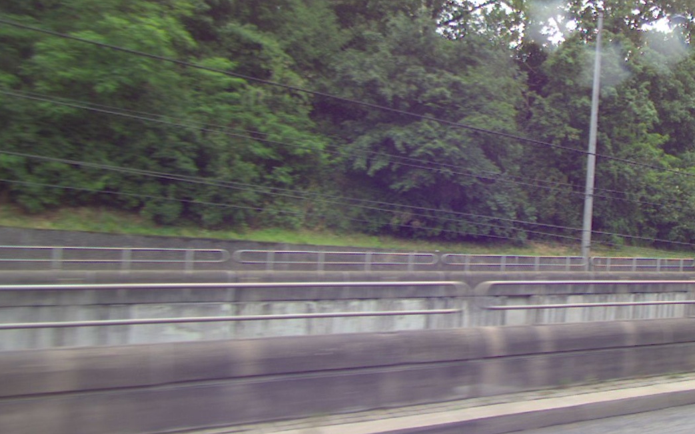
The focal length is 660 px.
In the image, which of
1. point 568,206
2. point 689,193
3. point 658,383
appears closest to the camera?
point 658,383

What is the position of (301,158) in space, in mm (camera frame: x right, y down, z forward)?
(-1779, -2271, 27377)

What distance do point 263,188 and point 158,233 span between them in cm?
486

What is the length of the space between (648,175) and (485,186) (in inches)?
402

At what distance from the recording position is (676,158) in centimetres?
3659

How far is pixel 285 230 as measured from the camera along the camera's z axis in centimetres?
2482

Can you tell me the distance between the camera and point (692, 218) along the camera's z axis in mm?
34436

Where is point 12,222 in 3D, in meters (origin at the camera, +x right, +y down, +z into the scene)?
(-9.26, 0.19, 20.17)

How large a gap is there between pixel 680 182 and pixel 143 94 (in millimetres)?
27456

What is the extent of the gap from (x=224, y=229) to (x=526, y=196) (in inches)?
584

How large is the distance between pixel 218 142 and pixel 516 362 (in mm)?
18598

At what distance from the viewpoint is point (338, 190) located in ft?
88.1

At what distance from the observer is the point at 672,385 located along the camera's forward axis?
6.18 meters

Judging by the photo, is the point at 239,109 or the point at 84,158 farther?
the point at 239,109

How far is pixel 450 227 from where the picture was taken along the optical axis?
2801 centimetres

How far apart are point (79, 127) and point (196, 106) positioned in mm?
3661

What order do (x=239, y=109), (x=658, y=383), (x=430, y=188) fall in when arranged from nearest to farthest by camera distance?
(x=658, y=383)
(x=239, y=109)
(x=430, y=188)

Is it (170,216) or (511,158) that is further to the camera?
(511,158)

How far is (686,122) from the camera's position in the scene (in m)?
37.6

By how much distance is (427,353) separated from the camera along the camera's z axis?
558 centimetres

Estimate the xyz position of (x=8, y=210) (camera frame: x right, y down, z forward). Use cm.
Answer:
(-997, -15, 2151)

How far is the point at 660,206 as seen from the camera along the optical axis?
33847 millimetres

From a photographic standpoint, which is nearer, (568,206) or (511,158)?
(568,206)
